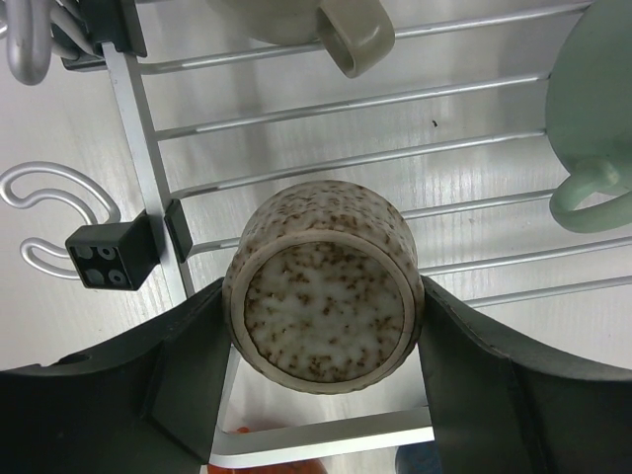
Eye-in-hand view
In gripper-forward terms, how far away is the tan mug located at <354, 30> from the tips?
Approximately 0.03 m.
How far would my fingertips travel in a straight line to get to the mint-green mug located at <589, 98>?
Approximately 0.12 m.
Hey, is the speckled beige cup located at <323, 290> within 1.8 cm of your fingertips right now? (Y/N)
N.
